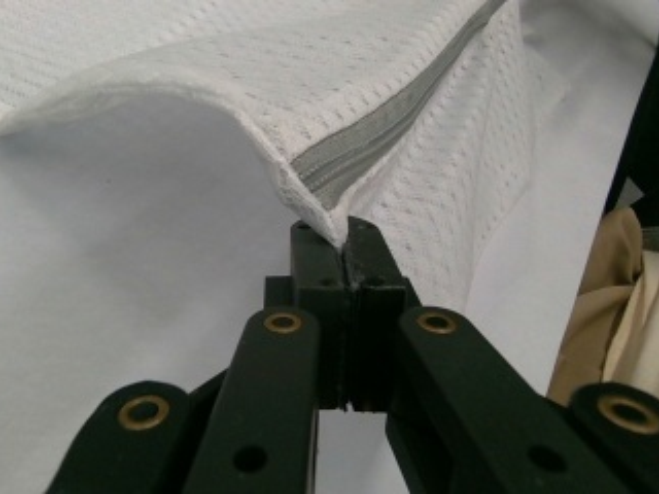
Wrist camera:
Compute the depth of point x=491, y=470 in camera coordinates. 4.9 cm.
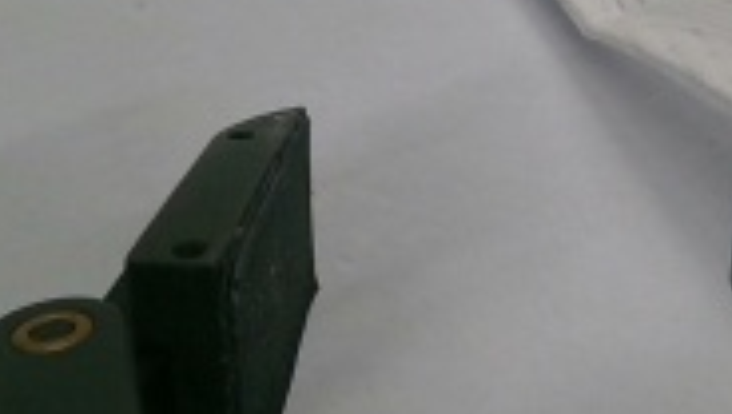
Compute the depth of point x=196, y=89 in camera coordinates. 15.9 cm.
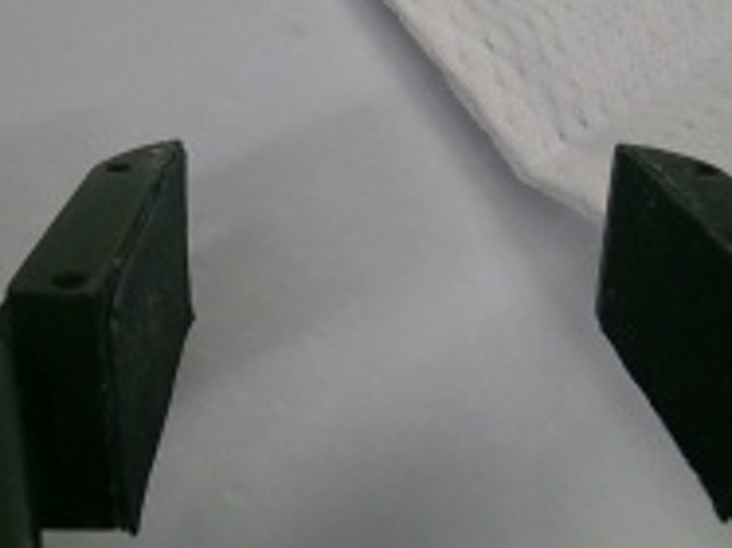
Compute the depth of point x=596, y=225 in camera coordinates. 14.6 cm.
